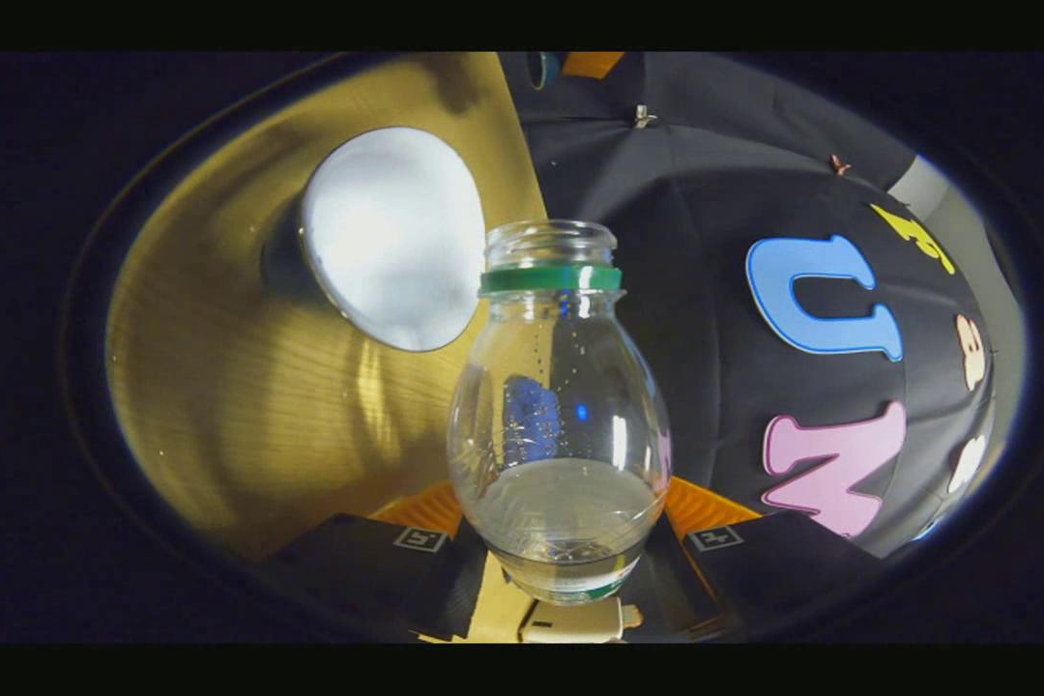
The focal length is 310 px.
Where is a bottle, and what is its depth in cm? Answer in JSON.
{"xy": [558, 417], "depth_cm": 7.2}
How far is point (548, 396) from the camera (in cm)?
7.2
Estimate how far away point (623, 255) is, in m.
0.49
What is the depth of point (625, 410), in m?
0.07
